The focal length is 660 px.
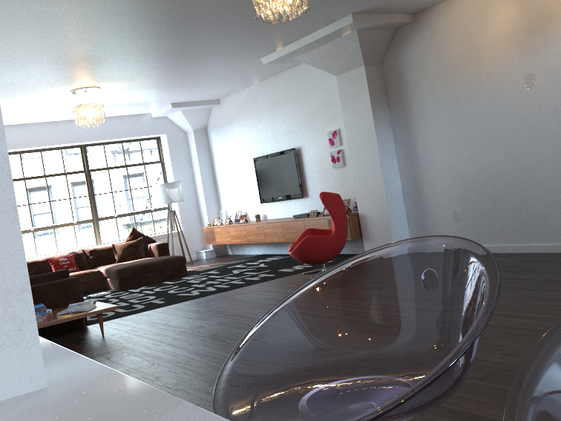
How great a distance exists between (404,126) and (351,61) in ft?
3.61

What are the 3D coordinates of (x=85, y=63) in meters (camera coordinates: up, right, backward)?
(1.76, -2.33, -7.78)

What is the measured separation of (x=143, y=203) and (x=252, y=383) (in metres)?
12.1

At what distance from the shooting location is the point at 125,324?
22.7ft

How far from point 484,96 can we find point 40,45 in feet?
15.9

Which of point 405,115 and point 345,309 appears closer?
point 345,309

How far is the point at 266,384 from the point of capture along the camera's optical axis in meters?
1.20

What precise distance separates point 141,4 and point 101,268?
5.64 metres

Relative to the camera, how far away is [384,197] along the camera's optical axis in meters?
8.65

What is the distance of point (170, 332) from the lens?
608cm

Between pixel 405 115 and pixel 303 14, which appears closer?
pixel 303 14

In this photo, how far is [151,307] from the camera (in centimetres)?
771

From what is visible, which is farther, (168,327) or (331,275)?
(168,327)

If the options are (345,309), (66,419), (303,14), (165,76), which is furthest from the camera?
(165,76)

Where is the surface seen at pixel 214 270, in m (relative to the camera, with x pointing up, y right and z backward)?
(-0.96, -1.05, -10.55)

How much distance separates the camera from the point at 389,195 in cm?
865

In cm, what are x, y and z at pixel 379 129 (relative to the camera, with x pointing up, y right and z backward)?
(106, 130, -864)

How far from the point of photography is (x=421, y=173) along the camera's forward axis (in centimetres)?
844

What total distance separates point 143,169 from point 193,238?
1.69 meters

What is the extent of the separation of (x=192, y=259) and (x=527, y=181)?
294 inches

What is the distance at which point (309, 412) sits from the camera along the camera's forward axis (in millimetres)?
1072

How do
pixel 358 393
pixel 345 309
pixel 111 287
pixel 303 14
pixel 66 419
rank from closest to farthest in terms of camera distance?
pixel 66 419 < pixel 358 393 < pixel 345 309 < pixel 303 14 < pixel 111 287

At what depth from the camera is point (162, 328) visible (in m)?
6.33
